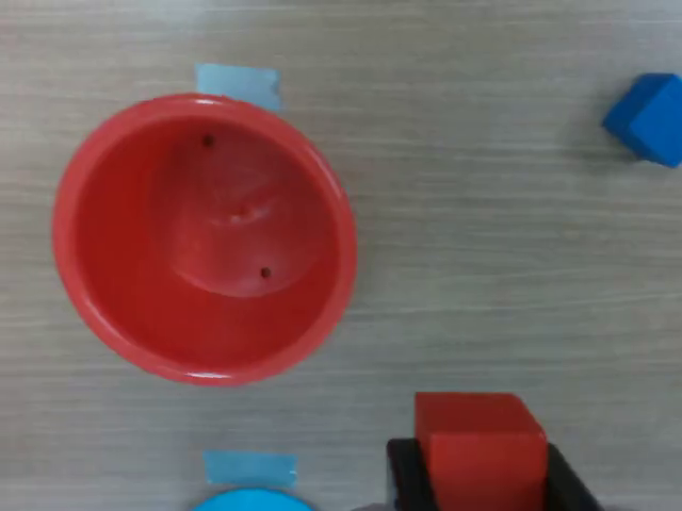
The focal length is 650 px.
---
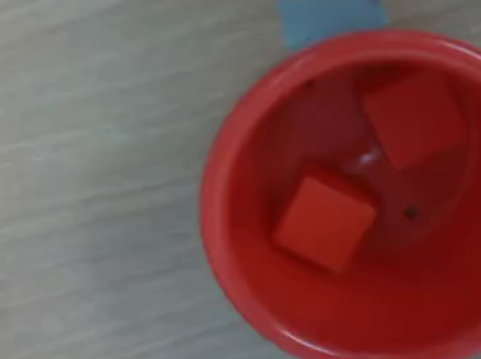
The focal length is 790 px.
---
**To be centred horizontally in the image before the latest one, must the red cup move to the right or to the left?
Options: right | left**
right

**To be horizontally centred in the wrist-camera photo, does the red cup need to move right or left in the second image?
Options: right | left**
left

